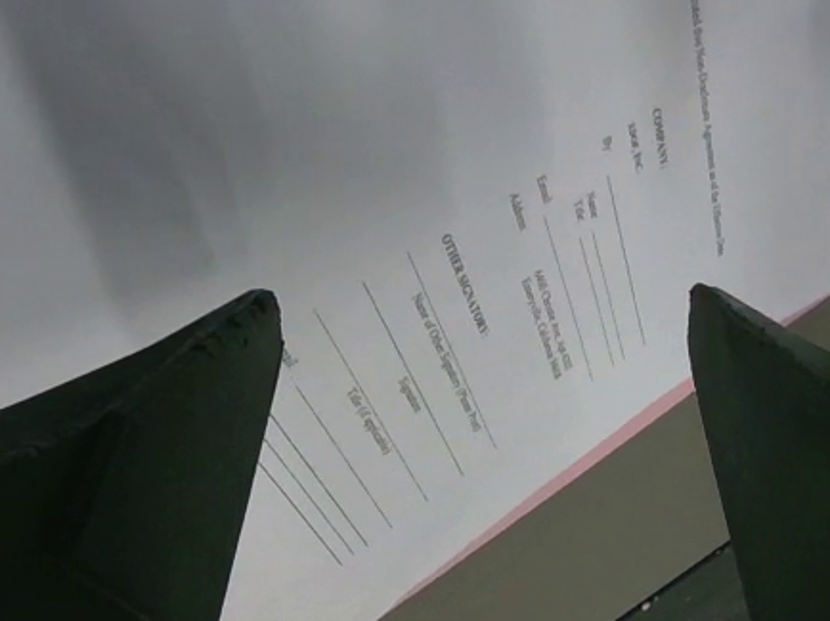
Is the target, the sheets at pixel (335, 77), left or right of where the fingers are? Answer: Left
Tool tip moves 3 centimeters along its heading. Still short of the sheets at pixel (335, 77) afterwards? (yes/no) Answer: Yes
